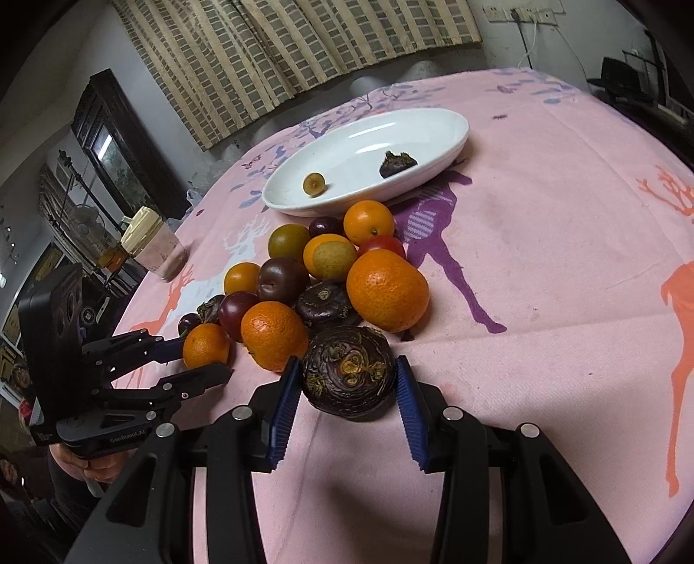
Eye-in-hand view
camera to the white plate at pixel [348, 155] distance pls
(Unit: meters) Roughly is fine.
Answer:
around 0.34 meters
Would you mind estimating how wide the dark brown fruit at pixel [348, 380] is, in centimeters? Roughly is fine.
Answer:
around 4 centimeters
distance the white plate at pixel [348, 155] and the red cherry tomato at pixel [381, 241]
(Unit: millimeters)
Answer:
around 240 millimeters
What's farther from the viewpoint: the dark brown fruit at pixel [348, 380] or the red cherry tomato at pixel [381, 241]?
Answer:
the red cherry tomato
